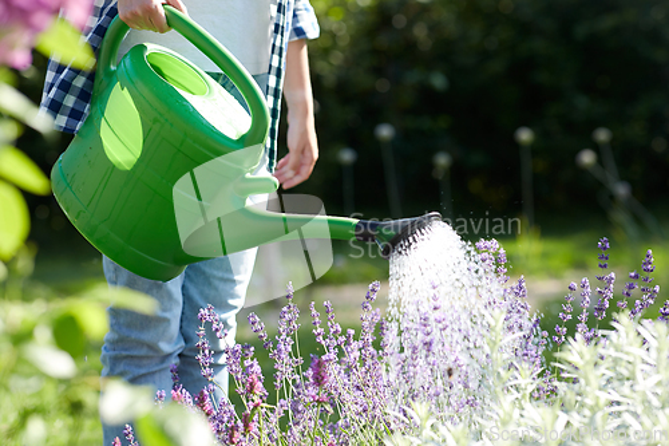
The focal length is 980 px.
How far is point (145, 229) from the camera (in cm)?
162.1
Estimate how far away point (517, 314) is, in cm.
174.0
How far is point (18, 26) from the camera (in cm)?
99.1
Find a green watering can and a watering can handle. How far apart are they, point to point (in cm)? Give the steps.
Green watering can: pixel (179, 164), depth ≈ 158.5 cm
Watering can handle: pixel (208, 51), depth ≈ 157.3 cm
Difference in the image plane ≈ 18.6 cm
Depth difference = 158.5 − 157.3 = 1.2 cm
Distance = √(difference in the image plane² + depth difference²) = √(18.6² + 1.2²) = 18.6 cm
